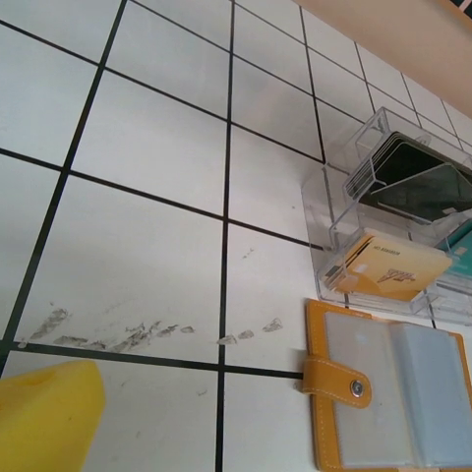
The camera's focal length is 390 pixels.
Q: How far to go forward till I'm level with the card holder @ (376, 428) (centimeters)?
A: It's 9.1 cm.
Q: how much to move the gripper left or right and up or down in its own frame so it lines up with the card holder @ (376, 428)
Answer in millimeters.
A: Move the gripper 52 mm right and 136 mm down.
